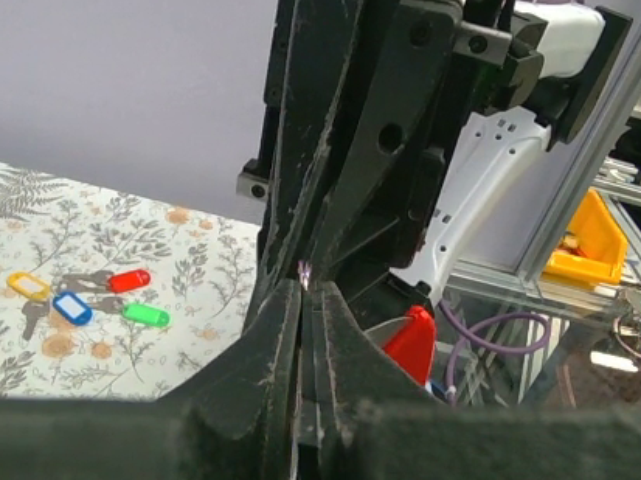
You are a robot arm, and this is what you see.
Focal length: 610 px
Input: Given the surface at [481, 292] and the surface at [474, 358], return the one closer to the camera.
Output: The surface at [474, 358]
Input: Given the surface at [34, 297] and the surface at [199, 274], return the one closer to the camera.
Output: The surface at [34, 297]
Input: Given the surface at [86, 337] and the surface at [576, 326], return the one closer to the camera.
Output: The surface at [86, 337]
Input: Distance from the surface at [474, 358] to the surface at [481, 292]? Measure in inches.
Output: 6.4 inches
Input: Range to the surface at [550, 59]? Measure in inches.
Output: 17.8 inches
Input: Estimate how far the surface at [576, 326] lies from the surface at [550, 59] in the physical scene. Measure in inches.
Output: 19.1 inches
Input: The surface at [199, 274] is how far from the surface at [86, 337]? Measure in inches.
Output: 6.2 inches
